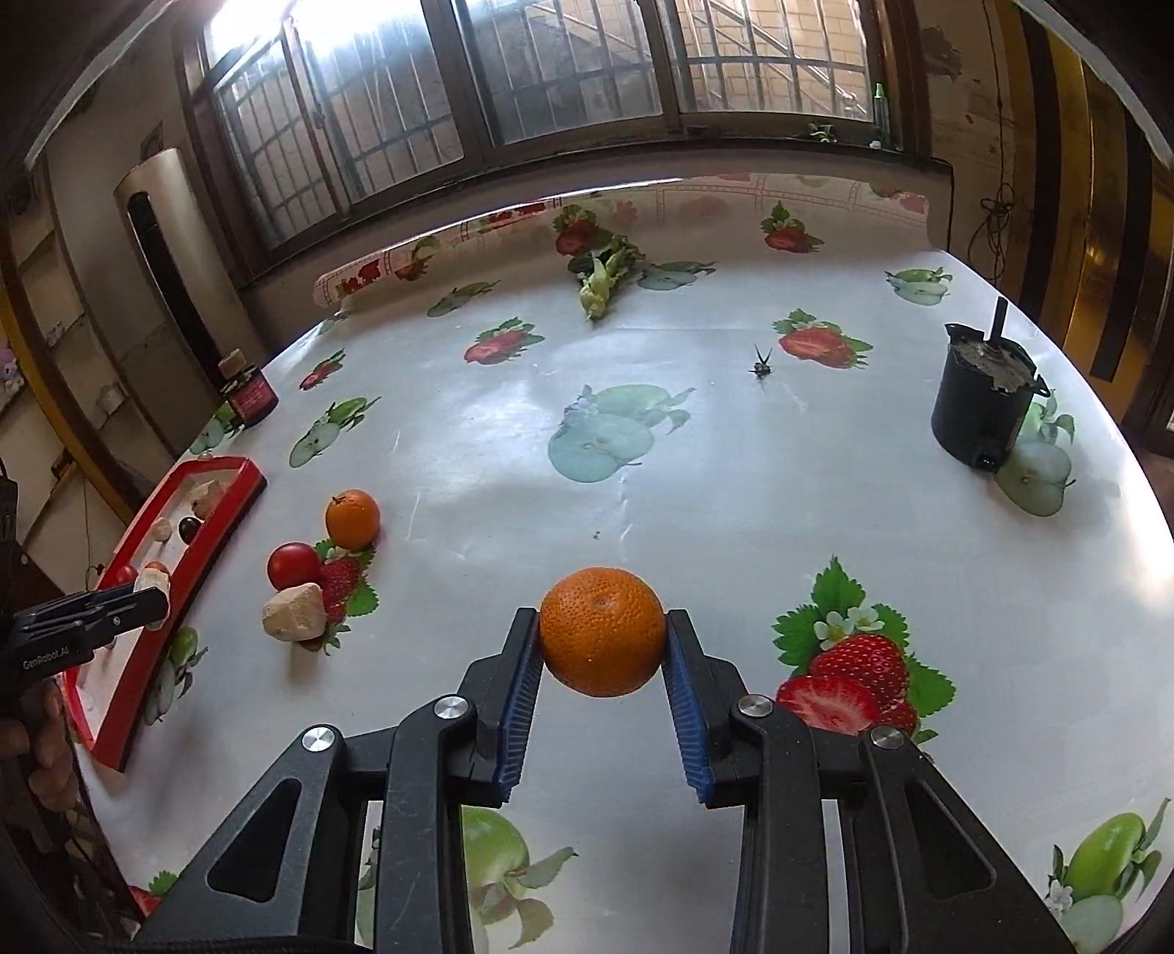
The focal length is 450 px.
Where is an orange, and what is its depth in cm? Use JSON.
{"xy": [601, 621], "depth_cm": 10.8}
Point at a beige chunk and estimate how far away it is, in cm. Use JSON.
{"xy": [295, 614], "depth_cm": 18.5}
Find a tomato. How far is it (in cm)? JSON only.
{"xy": [295, 564], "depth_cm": 21.0}
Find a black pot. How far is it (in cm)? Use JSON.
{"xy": [976, 419], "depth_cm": 17.4}
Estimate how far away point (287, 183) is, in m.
1.30
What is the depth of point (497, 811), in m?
0.14
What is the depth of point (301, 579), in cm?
21.0
